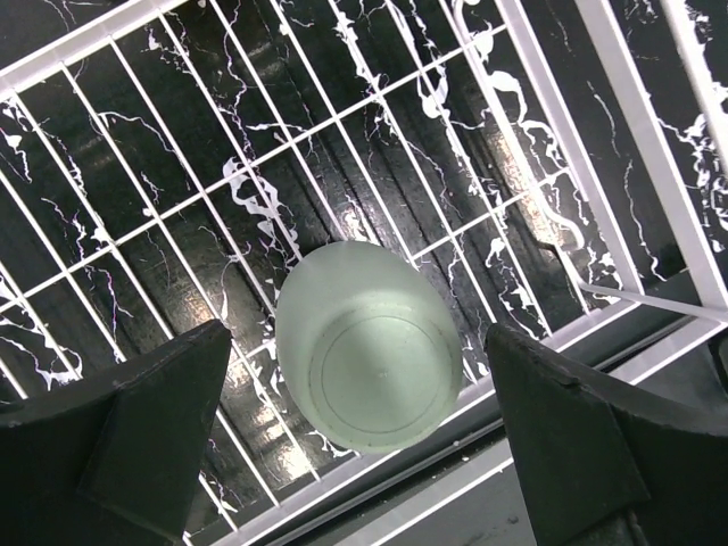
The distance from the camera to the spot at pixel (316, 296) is 14.5 centimetres.
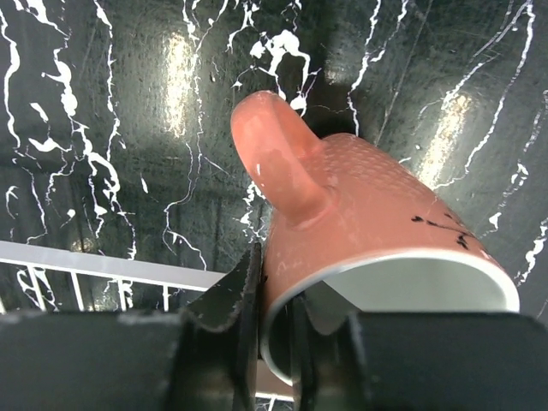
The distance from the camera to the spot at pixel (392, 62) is 16.8 centimetres.
